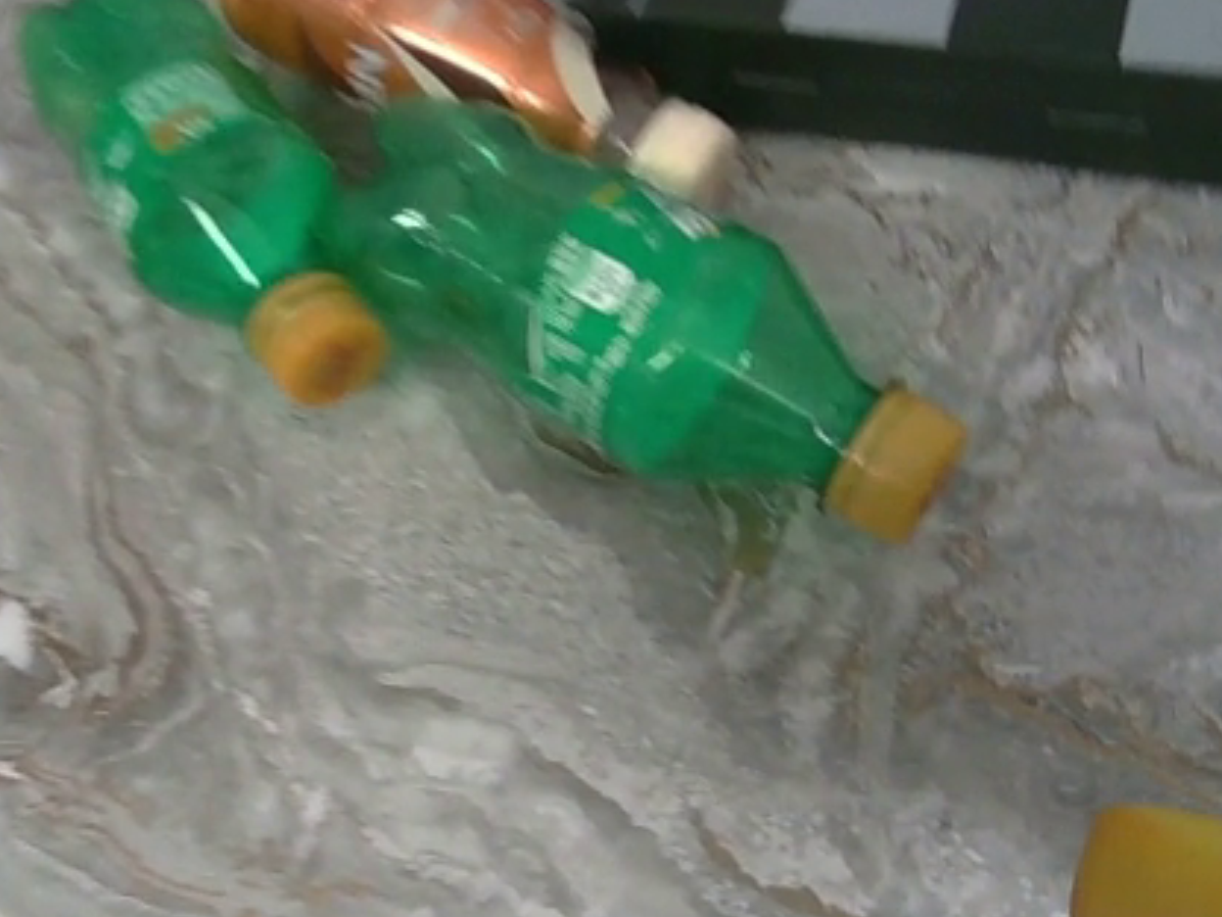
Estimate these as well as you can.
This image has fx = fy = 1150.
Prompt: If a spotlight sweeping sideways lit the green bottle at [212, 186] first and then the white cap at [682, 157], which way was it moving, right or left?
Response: Right.

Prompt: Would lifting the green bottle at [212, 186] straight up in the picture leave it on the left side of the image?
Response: Yes.

